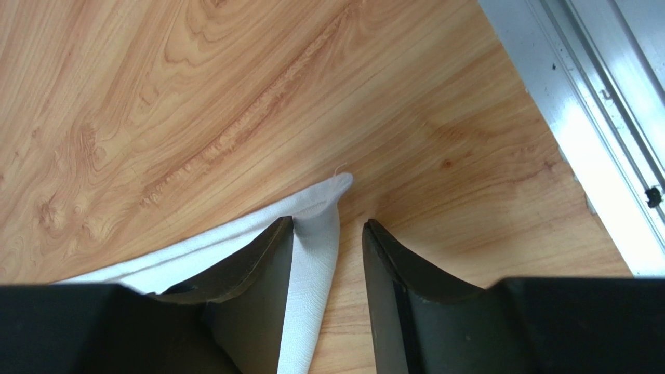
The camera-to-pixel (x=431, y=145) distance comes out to 13 cm.
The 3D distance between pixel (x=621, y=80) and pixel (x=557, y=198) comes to 4 cm.
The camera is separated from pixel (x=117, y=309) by 3 cm.
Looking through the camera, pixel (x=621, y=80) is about 10 cm away.
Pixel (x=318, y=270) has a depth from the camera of 17 cm.
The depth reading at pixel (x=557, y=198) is 12 cm.
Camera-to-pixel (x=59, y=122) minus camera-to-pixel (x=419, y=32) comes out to 12 cm.
